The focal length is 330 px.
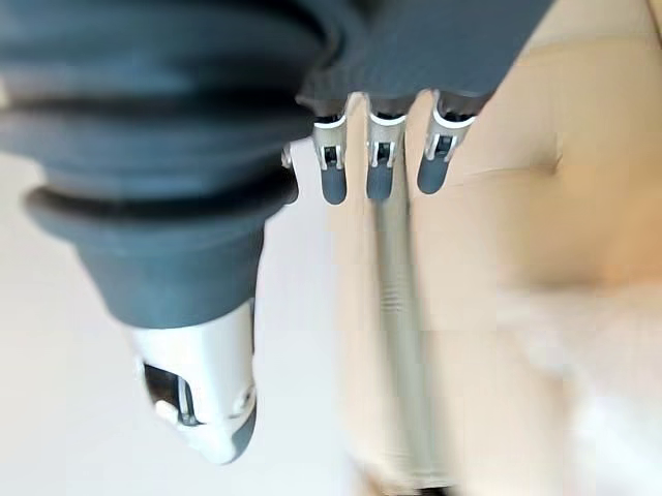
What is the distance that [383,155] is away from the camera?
0.165m

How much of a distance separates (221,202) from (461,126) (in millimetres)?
102

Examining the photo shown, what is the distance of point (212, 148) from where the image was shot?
0.150 feet

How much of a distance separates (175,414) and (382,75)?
0.109 m

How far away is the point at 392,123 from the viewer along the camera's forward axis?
12.7cm

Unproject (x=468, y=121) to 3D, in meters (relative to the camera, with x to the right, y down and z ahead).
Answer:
(0.052, -0.049, 0.113)

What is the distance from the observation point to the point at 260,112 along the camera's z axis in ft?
0.155

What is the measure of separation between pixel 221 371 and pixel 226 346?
0.010m

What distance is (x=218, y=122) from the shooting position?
44mm

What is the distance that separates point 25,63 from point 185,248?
30mm

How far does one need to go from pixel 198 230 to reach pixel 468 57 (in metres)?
0.058

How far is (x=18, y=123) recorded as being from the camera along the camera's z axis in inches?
1.73

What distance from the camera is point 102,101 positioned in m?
0.042

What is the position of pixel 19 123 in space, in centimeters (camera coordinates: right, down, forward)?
(-4.0, -1.9, 4.4)

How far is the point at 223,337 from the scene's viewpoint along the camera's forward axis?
0.295 feet

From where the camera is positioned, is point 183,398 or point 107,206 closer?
point 107,206

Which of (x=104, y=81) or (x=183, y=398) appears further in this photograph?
(x=183, y=398)

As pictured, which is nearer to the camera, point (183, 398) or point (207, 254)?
point (207, 254)

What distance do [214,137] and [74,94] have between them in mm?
18

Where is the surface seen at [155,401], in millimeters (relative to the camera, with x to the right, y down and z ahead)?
(-49, 42, 100)

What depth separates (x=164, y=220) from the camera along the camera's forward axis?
0.162 feet
